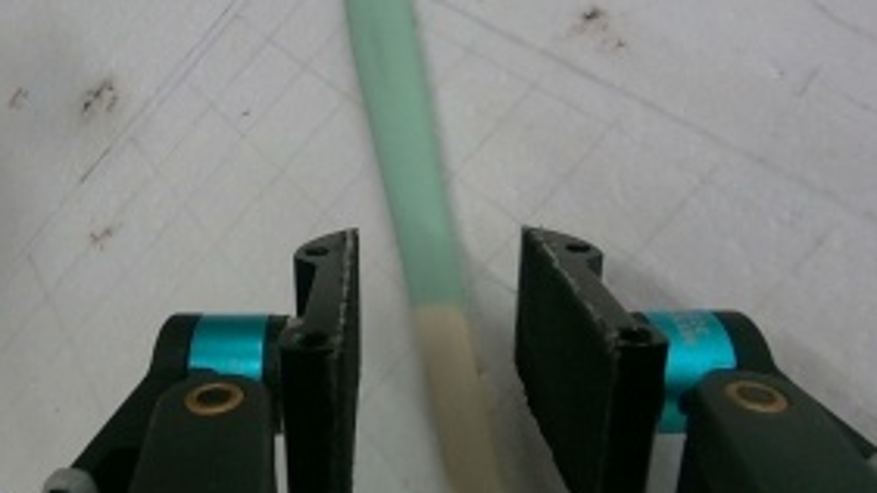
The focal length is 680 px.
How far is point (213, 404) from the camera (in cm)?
7.2
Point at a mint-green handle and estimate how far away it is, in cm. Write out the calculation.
Position in the image: (382, 29)
Edge pixels: (371, 128), (432, 116)
Span in pixels = sqrt((432 - 371)^2 + (128 - 116)^2) = 62 px
True span ≈ 1.4 cm
Depth = focal length * true span / span in pixels = 680 * 1.4 / 62 = 15.4 cm
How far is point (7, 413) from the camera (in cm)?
18.0
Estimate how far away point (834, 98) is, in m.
0.104
